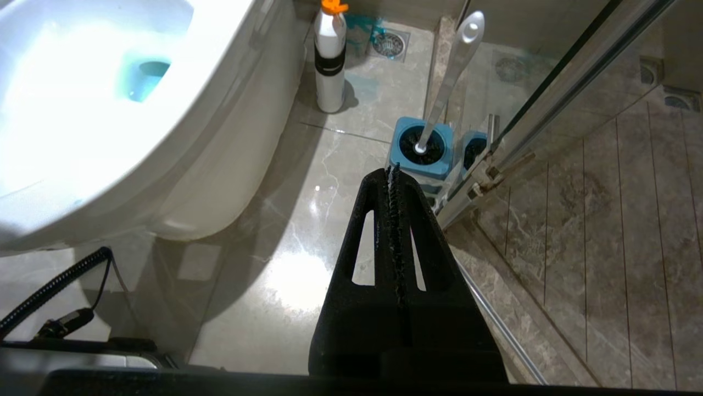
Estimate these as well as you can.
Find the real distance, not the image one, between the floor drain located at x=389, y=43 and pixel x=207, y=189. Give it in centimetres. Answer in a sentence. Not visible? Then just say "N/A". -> It's about 61.5cm.
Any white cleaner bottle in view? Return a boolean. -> True
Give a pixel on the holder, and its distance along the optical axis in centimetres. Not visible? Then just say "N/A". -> x=422, y=169, 58.7cm
